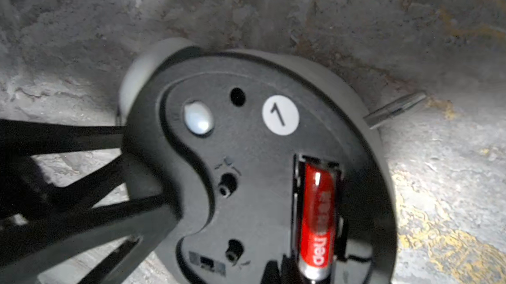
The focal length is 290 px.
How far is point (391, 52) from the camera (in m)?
0.128
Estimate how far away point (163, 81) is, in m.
0.112
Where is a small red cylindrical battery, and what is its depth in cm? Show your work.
Position in the image: (318, 179)
Edge pixels: (301, 221), (334, 223)
Size in the image = √((334 − 301)² + (223 − 221)²) = 33 px
Actual size ≈ 1.2 cm
Depth = focal length × actual size / size in the image = 290 × 1.2 / 33 = 10.5 cm
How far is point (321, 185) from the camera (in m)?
0.097
